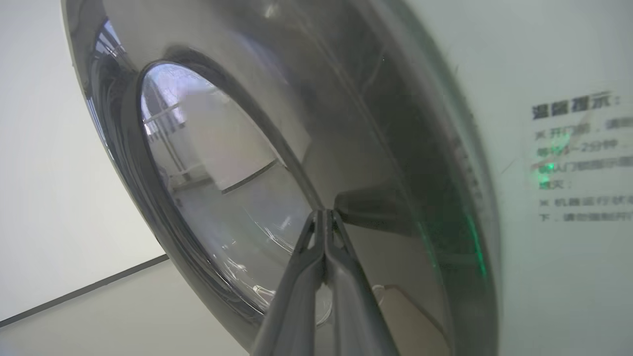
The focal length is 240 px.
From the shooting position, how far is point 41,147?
0.922m

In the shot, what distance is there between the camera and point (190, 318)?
0.838 meters

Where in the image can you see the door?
(395, 149)
